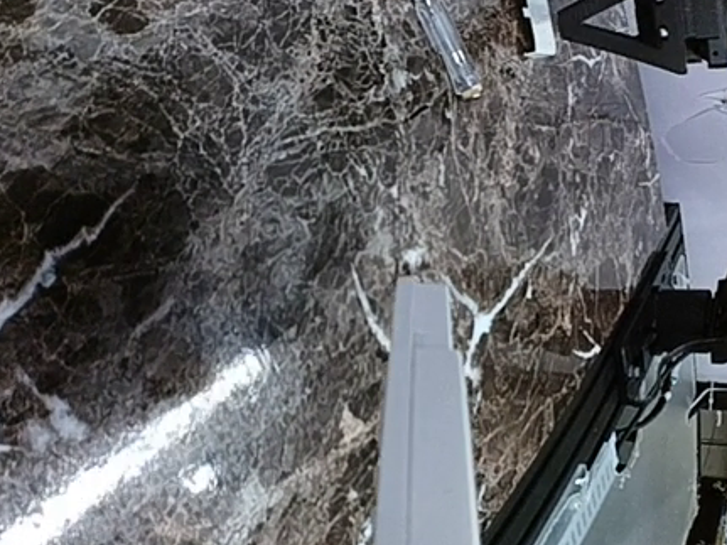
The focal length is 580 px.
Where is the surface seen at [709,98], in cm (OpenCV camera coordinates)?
(40.1, -20.6, 57.1)

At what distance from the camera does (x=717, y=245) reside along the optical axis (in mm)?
644

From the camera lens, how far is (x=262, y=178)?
7.74 inches

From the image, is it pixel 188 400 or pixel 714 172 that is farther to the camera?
pixel 714 172

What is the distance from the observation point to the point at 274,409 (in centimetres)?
20.0

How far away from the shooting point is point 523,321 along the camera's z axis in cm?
33.4

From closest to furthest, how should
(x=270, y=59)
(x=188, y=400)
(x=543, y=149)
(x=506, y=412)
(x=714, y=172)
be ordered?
(x=188, y=400), (x=270, y=59), (x=506, y=412), (x=543, y=149), (x=714, y=172)

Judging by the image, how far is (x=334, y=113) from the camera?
0.729ft

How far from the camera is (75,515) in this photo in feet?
0.470

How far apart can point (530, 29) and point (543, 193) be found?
106mm

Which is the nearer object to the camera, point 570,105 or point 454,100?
point 454,100

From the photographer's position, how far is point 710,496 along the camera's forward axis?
2.976 meters

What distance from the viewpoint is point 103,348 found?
15.4 cm

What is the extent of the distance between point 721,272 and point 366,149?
2.069 feet

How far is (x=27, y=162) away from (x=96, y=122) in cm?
2.4

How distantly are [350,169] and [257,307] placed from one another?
0.069 m

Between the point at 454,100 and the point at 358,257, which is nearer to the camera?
the point at 358,257

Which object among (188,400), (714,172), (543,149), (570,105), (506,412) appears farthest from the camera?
(714,172)

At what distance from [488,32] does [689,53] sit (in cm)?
12.5

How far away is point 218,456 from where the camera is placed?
0.182m

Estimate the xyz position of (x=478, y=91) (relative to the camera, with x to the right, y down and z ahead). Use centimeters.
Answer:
(5.7, -9.1, 27.7)

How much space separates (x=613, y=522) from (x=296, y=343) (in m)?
0.416

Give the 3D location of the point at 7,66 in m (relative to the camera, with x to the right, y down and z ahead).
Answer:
(-0.098, -0.055, 0.131)
